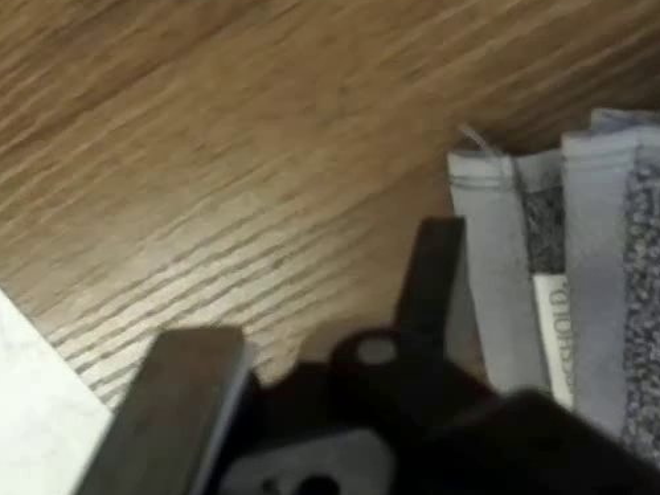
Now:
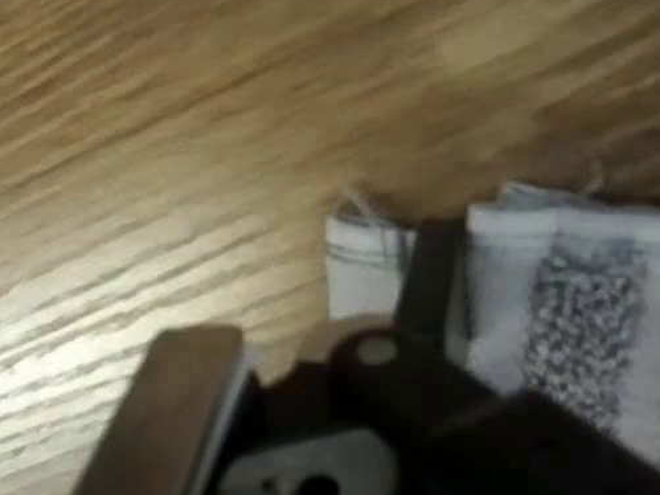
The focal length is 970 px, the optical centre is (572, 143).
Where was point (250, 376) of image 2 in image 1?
on the gripper
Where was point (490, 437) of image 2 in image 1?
on the gripper
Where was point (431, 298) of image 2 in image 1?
on the gripper
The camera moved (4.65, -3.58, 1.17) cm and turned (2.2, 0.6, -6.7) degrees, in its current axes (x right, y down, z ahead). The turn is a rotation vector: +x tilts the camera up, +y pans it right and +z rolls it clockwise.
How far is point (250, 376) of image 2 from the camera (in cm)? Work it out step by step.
Match in image 1: it moves with the camera, so can't triangulate
Estimated depth ≈ 11.1 cm
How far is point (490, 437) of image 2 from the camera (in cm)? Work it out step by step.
Match in image 1: it moves with the camera, so can't triangulate
Estimated depth ≈ 9.1 cm
